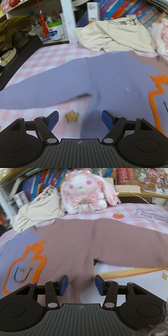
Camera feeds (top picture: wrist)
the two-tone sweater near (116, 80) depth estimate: 20.9 cm
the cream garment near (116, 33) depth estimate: 32.8 cm
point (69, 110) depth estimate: 17.6 cm
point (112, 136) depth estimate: 6.4 cm
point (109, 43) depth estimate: 33.1 cm
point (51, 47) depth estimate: 41.6 cm
